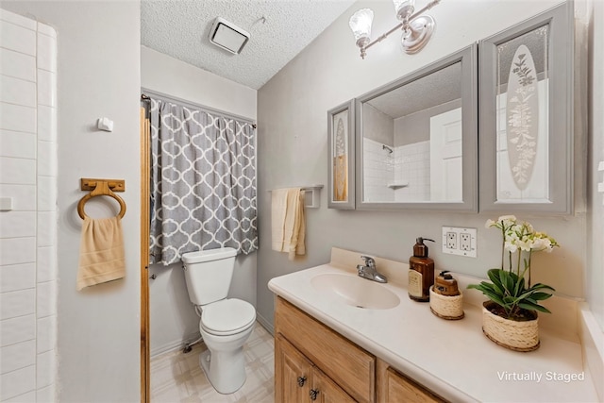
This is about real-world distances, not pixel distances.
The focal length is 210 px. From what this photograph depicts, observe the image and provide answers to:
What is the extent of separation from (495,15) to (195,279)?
2.06 m

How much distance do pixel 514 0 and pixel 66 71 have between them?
169 cm

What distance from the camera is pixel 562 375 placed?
468 mm

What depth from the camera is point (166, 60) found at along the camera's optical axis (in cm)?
161

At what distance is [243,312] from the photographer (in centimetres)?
143

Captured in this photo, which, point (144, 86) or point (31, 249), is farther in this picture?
point (144, 86)

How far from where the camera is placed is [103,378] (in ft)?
3.09

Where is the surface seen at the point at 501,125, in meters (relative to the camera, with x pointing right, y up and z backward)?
(0.67, 0.25, -0.71)

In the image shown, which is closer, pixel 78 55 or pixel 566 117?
pixel 566 117

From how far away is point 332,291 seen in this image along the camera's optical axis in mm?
1101

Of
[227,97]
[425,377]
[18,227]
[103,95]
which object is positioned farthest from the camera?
[227,97]

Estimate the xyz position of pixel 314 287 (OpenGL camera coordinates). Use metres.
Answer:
(0.06, -0.41, -1.02)

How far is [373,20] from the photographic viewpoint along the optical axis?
112 centimetres

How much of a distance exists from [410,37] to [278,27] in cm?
87

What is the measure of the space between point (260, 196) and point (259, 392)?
1.43m

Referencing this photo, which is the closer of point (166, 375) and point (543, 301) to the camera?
point (543, 301)

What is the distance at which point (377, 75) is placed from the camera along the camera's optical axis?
3.59ft

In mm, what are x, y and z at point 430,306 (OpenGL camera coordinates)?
(446, -363, -732)

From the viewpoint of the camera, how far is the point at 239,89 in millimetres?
1965

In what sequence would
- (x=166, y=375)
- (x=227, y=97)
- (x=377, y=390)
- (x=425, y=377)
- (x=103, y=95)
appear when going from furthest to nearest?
(x=227, y=97)
(x=166, y=375)
(x=103, y=95)
(x=377, y=390)
(x=425, y=377)

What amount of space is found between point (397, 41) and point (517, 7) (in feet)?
1.38

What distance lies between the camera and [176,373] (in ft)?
4.76

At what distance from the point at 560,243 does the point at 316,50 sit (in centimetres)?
159
